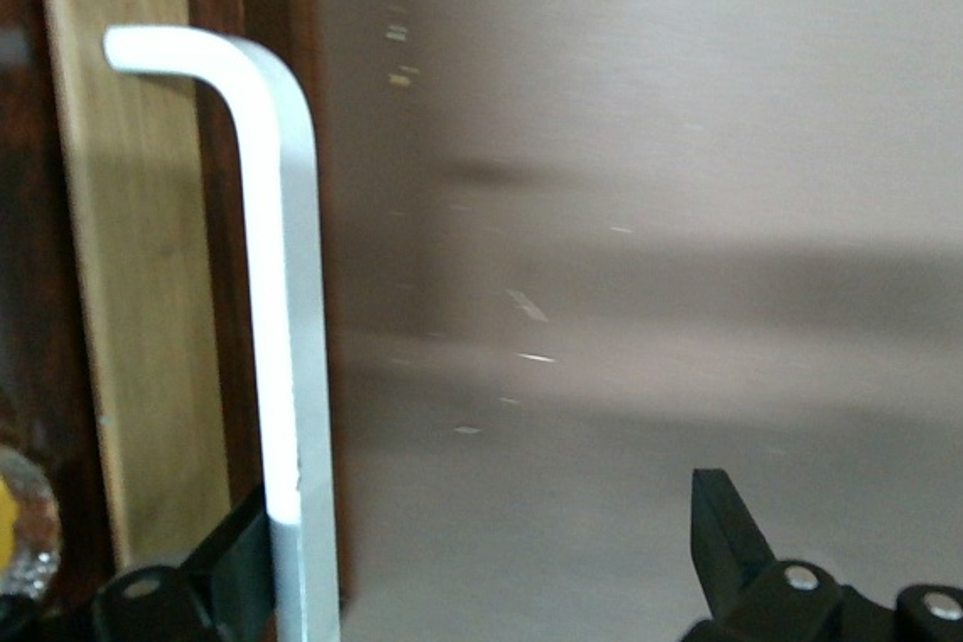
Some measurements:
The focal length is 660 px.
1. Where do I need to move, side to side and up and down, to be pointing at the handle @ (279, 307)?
38 mm to the left and 54 mm up
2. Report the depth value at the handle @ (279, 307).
About 120 mm
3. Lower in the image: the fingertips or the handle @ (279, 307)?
The fingertips
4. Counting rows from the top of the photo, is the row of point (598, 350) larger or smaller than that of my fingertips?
Smaller
